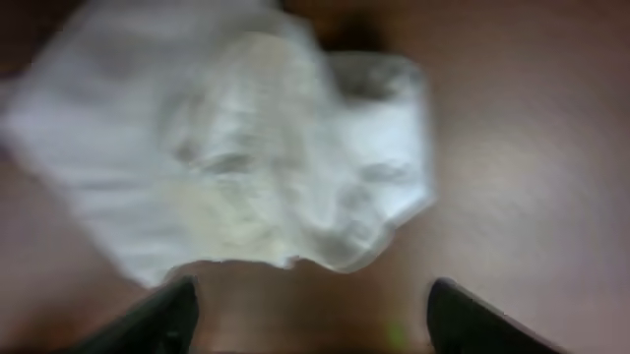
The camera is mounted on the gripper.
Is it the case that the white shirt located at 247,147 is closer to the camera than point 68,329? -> Yes.
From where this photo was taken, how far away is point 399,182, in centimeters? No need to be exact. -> 16 centimeters.
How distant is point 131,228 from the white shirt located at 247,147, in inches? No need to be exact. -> 5 inches.
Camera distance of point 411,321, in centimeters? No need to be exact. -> 29 centimeters.
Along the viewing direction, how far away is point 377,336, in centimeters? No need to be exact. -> 31 centimeters.
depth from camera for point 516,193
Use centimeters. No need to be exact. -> 22 centimeters.
